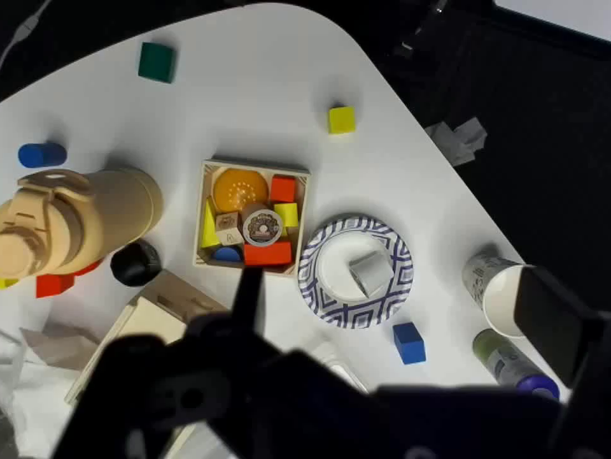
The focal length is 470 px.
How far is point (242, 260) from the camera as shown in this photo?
61.2cm

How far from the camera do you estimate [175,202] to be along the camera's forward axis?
62.3cm

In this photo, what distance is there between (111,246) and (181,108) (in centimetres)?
21.1

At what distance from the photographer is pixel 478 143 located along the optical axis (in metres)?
1.353

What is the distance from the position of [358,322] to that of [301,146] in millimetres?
244

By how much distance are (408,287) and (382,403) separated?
54.7cm

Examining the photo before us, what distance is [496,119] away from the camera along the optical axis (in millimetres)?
1353

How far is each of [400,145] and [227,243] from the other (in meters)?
0.261

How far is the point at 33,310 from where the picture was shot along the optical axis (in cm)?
64.5

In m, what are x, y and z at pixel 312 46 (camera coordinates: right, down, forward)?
(0.009, -0.231, 0.590)

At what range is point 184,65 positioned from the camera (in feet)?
1.936

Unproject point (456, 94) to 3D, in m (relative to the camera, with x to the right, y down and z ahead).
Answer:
(0.429, -0.385, 1.339)

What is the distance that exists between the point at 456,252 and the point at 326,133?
24.4cm

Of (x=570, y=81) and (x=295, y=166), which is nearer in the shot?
(x=295, y=166)

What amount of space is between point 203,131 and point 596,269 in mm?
1340

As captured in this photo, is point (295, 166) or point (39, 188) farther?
point (295, 166)

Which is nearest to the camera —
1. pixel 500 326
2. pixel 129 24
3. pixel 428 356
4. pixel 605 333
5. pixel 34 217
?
pixel 605 333

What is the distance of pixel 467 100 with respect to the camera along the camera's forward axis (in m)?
1.343

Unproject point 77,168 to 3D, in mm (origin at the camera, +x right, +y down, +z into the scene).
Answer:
(-300, -80, 611)

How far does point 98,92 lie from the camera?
593mm

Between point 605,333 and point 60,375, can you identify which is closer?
point 605,333

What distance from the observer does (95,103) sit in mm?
596

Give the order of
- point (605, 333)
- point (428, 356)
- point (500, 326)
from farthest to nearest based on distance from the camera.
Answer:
1. point (428, 356)
2. point (500, 326)
3. point (605, 333)
